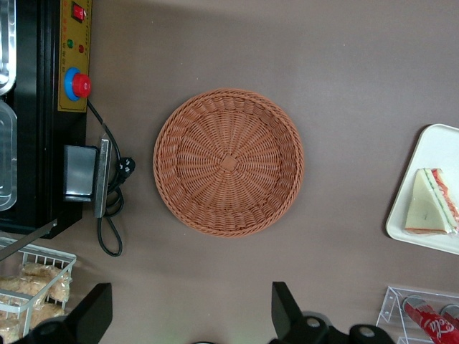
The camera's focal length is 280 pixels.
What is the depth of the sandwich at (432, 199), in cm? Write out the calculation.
Physical size ≈ 13.9 cm
Opposite edges: (431, 232), (433, 168)
Size in pixels = √((433 − 431)² + (232 − 168)²) = 64 px
Distance from the camera = focal length × physical size / size in pixels = 280 × 13.9 / 64 = 60.8 cm
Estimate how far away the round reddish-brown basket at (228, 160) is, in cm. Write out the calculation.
Physical size ≈ 28.9 cm
Opposite edges: (153, 163), (303, 163)
Size in pixels = 303 − 153 = 150 px
Distance from the camera = focal length × physical size / size in pixels = 280 × 28.9 / 150 = 53.9 cm
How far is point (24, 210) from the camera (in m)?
0.470
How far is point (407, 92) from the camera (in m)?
0.566
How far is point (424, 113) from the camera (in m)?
0.575
